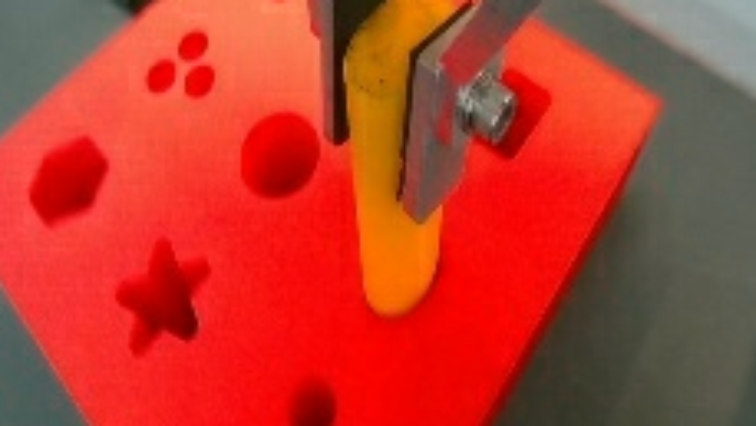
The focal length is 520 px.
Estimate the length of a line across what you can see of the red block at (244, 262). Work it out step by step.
Physical size: about 23.1 cm
Edges: (13, 129), (494, 405)
Size in pixels = sqrt((494 - 13)^2 + (405 - 129)^2) = 555 px
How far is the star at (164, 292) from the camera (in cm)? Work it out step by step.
Physical size: about 3.2 cm
Edges: (118, 305), (201, 283)
Size in pixels = sqrt((201 - 118)^2 + (305 - 283)^2) = 86 px
Distance from the camera = focal length * physical size / size in pixels = 520 * 3.2 / 86 = 19.3 cm
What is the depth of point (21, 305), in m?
0.20
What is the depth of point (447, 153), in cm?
12.8
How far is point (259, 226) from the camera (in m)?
0.21
